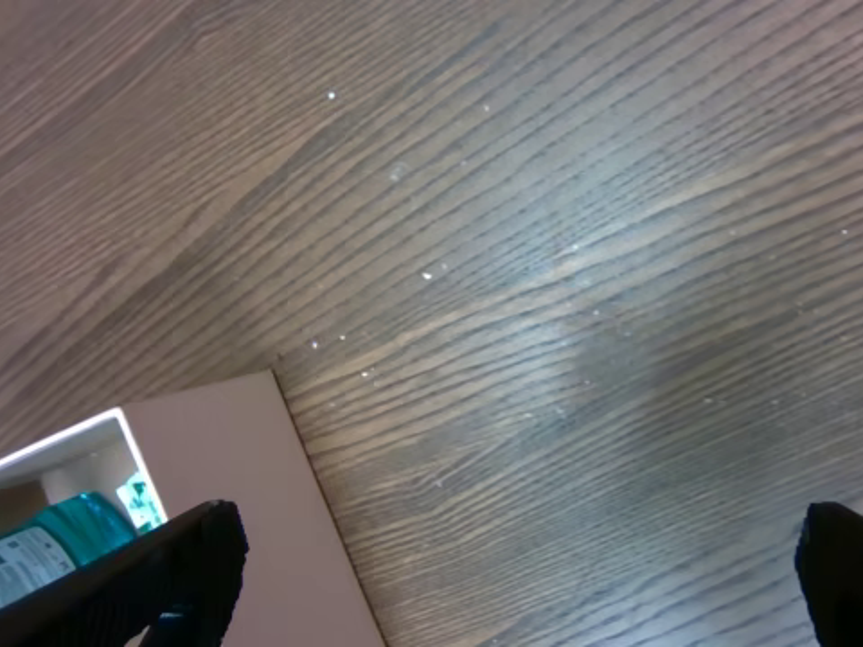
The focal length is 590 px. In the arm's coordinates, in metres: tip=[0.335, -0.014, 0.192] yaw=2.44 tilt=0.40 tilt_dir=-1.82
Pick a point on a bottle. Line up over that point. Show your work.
Bottle: at (80, 529)
Going straight down, the gripper lands at: (588, 361)
Gap right in the picture ~ -0.287 m
Gap up in the picture ~ -0.104 m
Picture right, in the arm's axes = (cos(yaw), sin(yaw)) = (cos(2.44), sin(2.44)) = (-0.764, 0.645)
Picture up, in the arm's axes = (-sin(yaw), cos(yaw)) = (-0.645, -0.764)
Move = gap right * picture right + gap up * picture up = -0.287 * (-0.764, 0.645) + (-0.104) * (-0.645, -0.764) = (0.286, -0.106) m
Goal = tip + move = (0.335, -0.014) + (0.286, -0.106) = (0.621, -0.120) m
Distance to move = sqrt(0.286**2 + (-0.106)**2) = 0.305 m
Lined up to begin with (within 0.02 m)? 0.305 >= 0.02, so no
